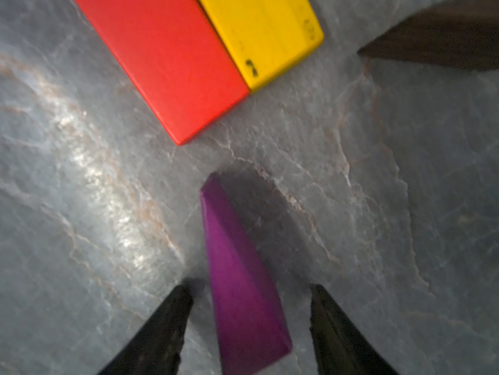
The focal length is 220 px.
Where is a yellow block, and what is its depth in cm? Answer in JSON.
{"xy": [264, 21], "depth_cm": 6.9}
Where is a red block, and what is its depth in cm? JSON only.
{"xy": [153, 26], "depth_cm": 6.5}
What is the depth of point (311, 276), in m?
0.100
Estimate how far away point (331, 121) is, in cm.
8.9
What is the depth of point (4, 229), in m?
0.087
